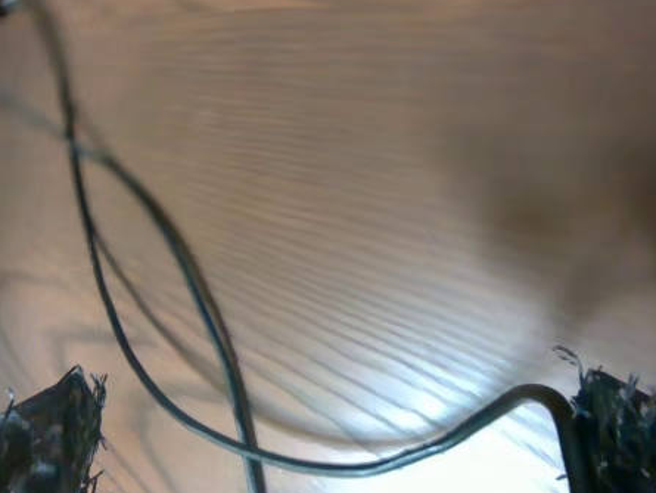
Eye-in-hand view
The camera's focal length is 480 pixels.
Estimate how far the surface at <42, 120> lies from the surface at <186, 427> in the physical scene.
0.252m.

i need the depth for the surface at <148, 139>
0.273m.

Looking at this photo, what's the depth of the surface at <42, 120>?
0.346m.

Could you estimate how far the surface at <301, 87> is from the camera?
0.213m.

How far back from the lens is the surface at <569, 360>?
0.148m.

What is the distance between the camera and the surface at <274, 357>?
0.213m.

